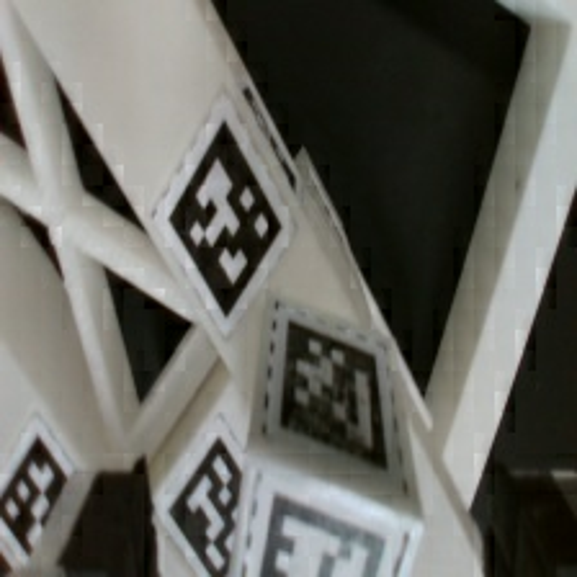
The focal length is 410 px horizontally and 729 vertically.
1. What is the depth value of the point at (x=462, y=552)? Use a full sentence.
The camera's distance to the point at (x=462, y=552) comes out to 12.1 cm.
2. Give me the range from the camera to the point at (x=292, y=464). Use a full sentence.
From the lens, the point at (x=292, y=464) is about 6.8 cm away.
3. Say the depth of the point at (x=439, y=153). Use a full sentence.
From where the picture was taken, the point at (x=439, y=153) is about 19.6 cm away.
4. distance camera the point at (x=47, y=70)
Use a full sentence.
The camera is separated from the point at (x=47, y=70) by 11.1 cm.
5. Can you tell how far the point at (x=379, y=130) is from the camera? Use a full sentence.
The point at (x=379, y=130) appears at a camera distance of 19.3 cm.
